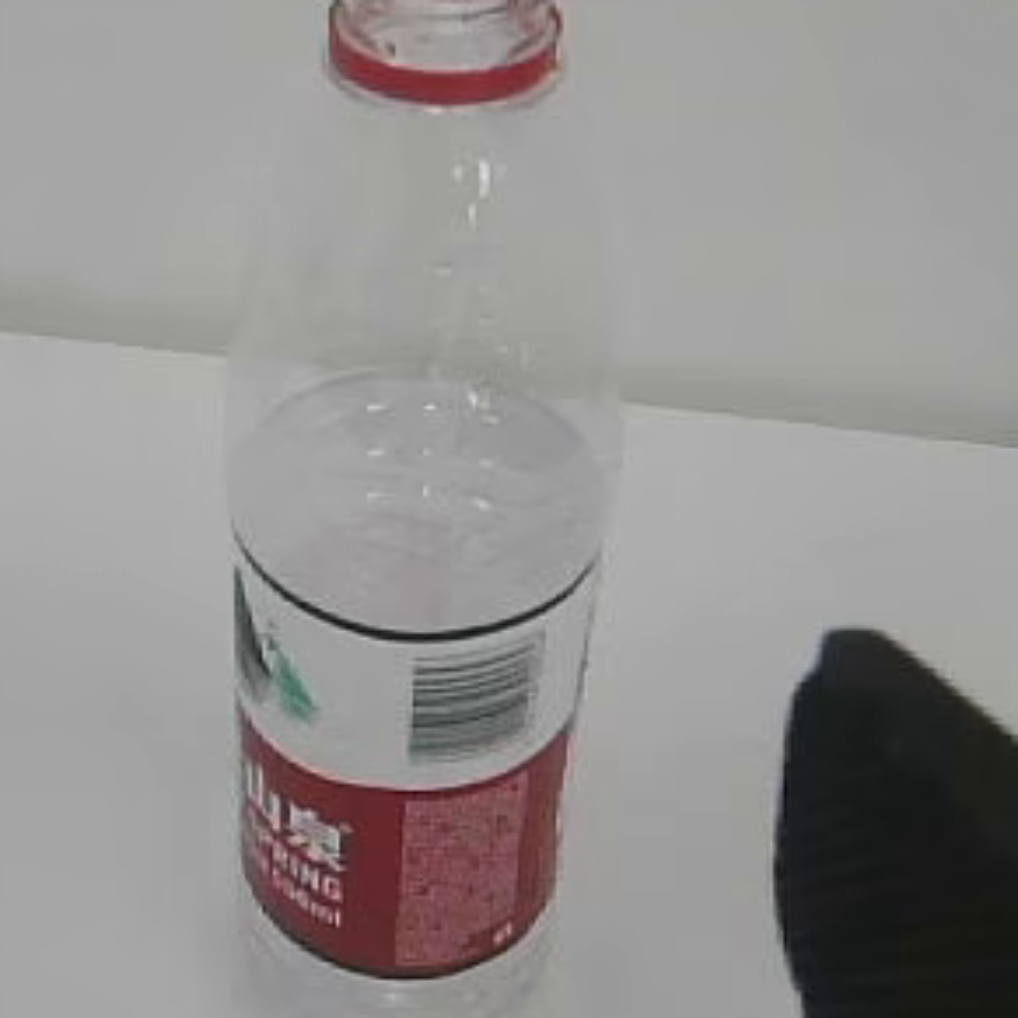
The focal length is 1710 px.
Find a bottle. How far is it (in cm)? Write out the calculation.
Location: (421, 453)
Endpoints: (229, 481), (613, 481)
Span in the image = 613 - 229 = 384 px
Actual span ~ 6.1 cm
Distance from the camera = focal length * actual span / span in the image = 1710 * 6.1 / 384 = 27.2 cm
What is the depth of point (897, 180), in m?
0.469
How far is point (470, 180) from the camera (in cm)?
23.5
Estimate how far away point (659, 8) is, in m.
0.450
